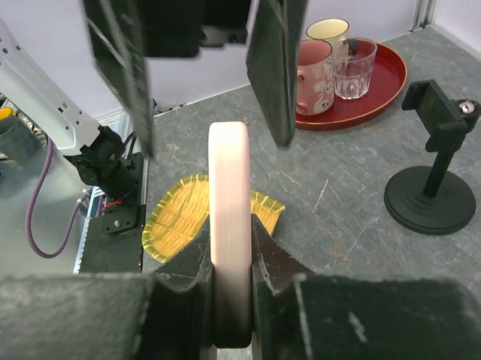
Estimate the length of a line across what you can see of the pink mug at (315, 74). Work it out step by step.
True size ≈ 13.4 cm
Endpoints: (315, 40), (315, 114)
Size in the image = 114 - 40 = 74 px
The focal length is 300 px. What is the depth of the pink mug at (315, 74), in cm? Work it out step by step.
Depth = focal length × true size / size in the image = 300 × 13.4 / 74 = 54.3 cm
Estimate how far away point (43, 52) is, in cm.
66.9
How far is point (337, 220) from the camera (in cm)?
44.0
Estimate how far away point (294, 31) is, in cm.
13.5
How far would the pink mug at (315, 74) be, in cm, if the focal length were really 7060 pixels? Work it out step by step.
Depth = focal length × true size / size in the image = 7060 × 13.4 / 74 = 1278.4 cm
